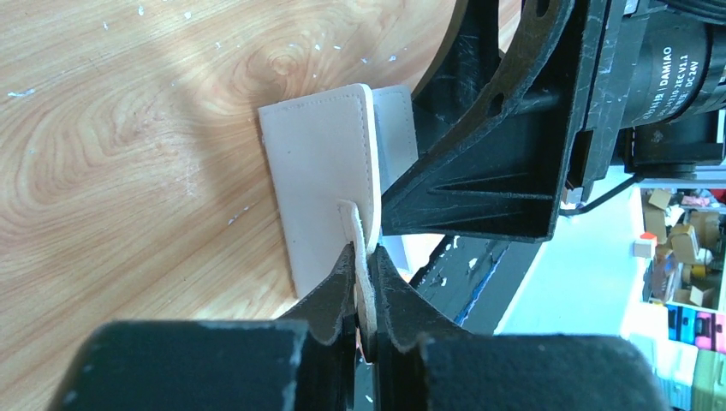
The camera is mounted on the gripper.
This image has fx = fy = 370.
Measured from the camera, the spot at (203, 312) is 6.7in away.
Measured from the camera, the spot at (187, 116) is 6.3in away.
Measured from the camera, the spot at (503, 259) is 14.2in away.
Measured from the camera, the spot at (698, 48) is 5.2in away.
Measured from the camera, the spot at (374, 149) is 5.0in away.
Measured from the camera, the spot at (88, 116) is 5.4in away.
